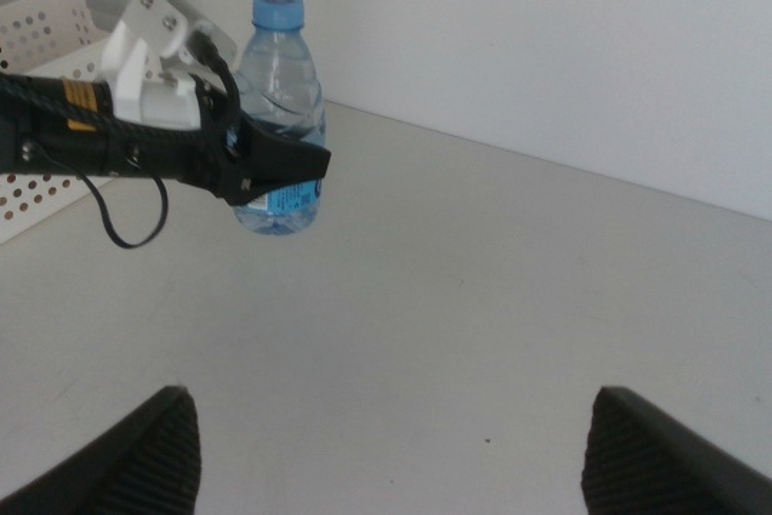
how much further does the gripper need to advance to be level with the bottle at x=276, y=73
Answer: 12.6 inches
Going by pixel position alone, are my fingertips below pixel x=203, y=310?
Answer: Yes
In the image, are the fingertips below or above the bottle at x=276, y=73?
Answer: Below
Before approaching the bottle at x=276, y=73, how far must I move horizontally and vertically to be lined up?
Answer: Left 2.4 inches, up 1.5 inches
